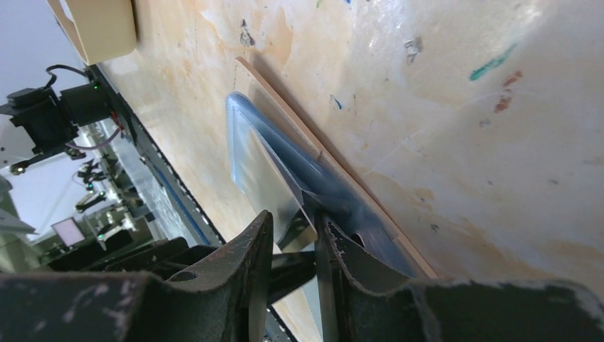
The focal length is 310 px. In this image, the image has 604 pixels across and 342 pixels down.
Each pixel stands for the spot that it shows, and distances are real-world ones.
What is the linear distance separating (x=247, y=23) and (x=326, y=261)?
0.102m

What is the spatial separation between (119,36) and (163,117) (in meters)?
0.092

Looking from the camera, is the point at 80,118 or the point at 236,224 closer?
the point at 236,224

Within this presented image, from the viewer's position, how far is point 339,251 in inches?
3.63

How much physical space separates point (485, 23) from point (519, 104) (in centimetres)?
1.9

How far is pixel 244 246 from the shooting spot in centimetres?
9.6

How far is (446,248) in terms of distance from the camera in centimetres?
10.1

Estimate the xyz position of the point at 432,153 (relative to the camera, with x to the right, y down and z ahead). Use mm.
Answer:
(38, -6, 89)

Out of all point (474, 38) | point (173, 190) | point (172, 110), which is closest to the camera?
point (474, 38)

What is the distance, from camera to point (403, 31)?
79 millimetres

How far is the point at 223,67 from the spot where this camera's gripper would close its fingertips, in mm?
88

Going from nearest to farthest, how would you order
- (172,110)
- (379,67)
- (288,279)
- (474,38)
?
1. (474,38)
2. (379,67)
3. (288,279)
4. (172,110)

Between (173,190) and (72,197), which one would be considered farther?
(72,197)

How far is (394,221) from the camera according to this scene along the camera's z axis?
0.377 feet

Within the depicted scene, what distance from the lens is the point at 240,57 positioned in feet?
0.479

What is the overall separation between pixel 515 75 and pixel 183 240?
7.03 inches

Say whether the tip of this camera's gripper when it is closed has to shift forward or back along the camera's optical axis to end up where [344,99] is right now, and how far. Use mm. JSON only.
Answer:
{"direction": "back", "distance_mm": 42}

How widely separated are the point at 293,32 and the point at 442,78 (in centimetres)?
5.8

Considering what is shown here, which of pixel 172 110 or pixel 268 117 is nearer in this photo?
pixel 268 117

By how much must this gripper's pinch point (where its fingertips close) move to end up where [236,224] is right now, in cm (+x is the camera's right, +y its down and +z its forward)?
(-5.7, 2.8, 14.0)

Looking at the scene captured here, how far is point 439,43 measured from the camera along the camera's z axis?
74 mm

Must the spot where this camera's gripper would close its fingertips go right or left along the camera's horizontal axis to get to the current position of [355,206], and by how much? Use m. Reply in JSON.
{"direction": "right", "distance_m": 0.025}

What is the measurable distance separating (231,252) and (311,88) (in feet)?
0.218

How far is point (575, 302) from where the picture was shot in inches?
1.26

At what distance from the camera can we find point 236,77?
15.6 centimetres

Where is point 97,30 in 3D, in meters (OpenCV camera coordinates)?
(-0.151, -0.106, 0.225)

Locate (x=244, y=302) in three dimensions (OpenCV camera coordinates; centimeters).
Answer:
(-1.4, 3.0, 7.2)
